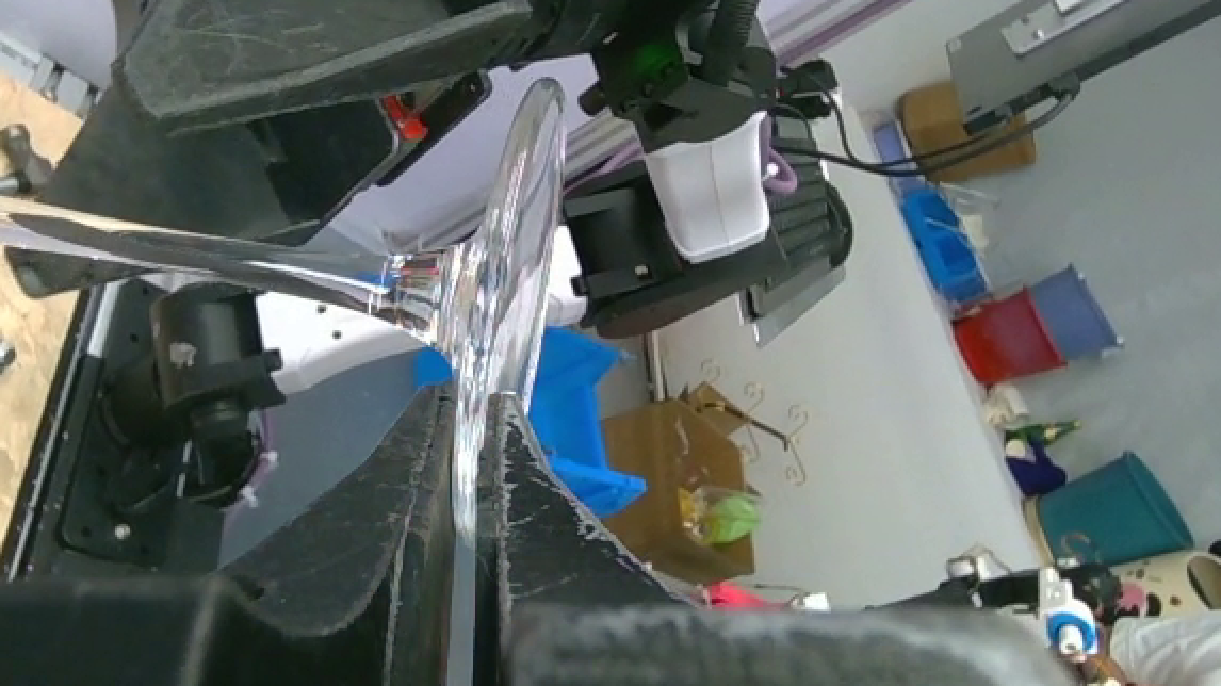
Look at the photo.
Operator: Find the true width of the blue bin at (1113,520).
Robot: About 31 centimetres.
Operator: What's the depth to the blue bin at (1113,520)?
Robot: The camera is 233 centimetres from the blue bin at (1113,520).
